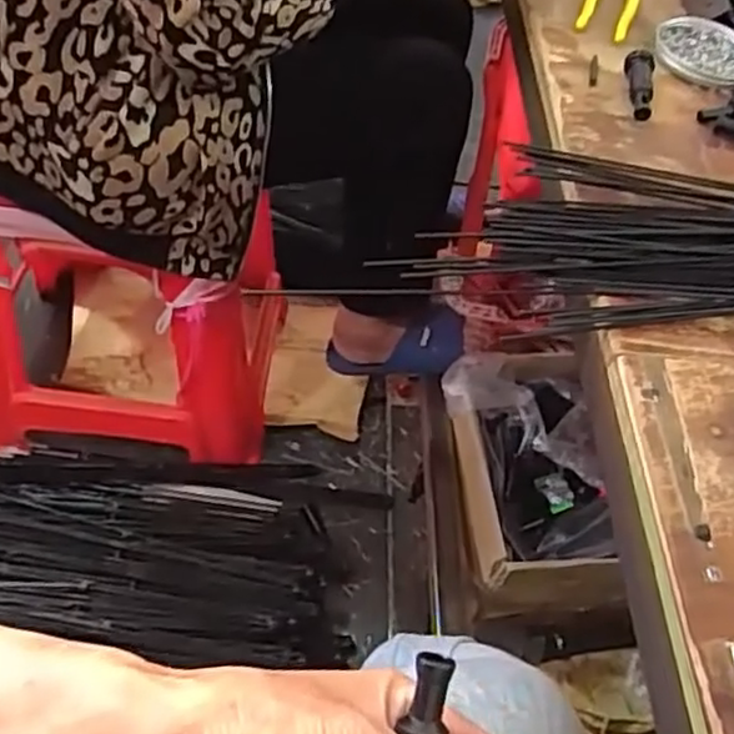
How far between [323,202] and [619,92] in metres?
0.890

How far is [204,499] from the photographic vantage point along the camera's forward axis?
1.133 meters

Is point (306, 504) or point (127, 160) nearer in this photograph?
point (127, 160)

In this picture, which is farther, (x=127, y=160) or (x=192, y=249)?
(x=192, y=249)

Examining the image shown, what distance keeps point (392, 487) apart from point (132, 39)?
0.730 meters

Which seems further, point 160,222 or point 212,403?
point 212,403

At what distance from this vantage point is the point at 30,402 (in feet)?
3.571

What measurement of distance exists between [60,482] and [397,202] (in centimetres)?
58.4

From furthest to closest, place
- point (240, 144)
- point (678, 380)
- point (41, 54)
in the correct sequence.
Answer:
point (240, 144) > point (41, 54) > point (678, 380)

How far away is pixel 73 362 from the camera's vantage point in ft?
3.946

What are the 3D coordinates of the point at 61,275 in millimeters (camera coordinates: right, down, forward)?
(-491, -150, 1340)

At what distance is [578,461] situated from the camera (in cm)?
102.3

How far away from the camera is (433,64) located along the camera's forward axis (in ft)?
2.983

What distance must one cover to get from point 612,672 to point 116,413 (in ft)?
2.403

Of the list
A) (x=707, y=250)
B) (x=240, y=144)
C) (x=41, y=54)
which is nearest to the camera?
(x=707, y=250)

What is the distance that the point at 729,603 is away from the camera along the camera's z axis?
364 mm

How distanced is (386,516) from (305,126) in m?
0.562

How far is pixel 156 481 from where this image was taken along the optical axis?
1.130 m

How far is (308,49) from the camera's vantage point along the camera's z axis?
36.13 inches

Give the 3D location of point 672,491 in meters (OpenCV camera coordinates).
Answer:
(0.155, 0.063, 0.398)

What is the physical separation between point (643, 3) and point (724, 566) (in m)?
0.553

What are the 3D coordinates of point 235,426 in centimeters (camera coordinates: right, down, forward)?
(-18.8, 8.4, 118.4)

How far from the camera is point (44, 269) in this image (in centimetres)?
133.4
